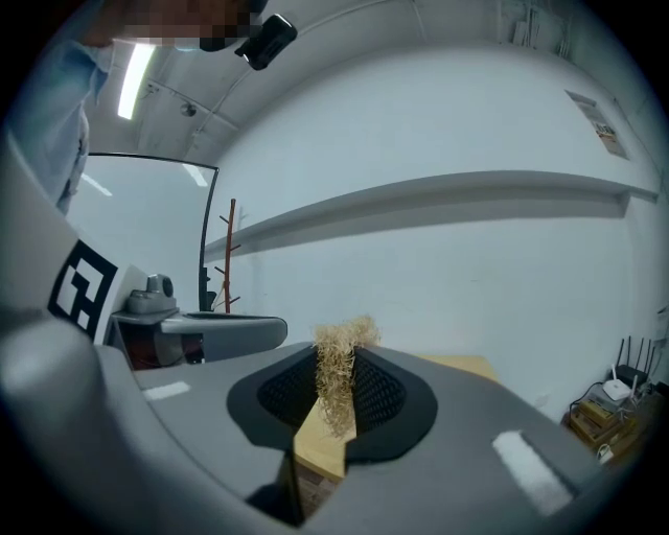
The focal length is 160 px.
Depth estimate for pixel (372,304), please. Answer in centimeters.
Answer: 73.1
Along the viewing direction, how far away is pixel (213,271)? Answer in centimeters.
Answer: 160.6
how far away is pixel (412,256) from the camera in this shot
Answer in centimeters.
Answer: 66.0
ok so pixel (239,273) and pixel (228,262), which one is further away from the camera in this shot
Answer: pixel (239,273)
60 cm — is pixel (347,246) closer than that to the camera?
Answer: no
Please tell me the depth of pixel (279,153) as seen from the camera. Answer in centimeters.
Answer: 94.4
